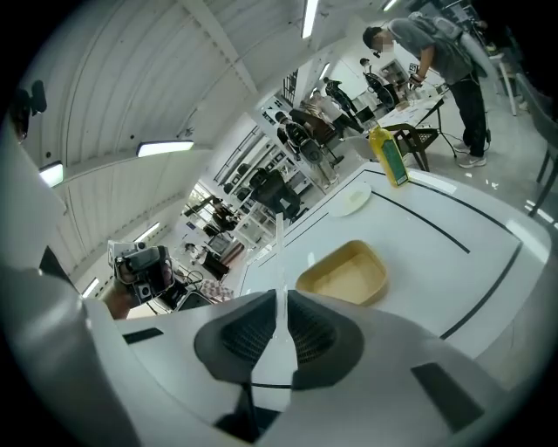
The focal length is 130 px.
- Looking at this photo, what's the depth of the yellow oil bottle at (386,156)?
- 0.23 meters
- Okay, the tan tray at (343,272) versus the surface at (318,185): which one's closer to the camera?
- the tan tray at (343,272)
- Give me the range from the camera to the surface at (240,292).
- 0.56 meters
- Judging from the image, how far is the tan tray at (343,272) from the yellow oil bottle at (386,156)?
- 0.27 meters
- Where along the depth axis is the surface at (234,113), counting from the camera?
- 2.92 meters
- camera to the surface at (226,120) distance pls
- 3.00 meters
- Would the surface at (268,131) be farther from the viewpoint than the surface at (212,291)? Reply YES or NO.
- YES
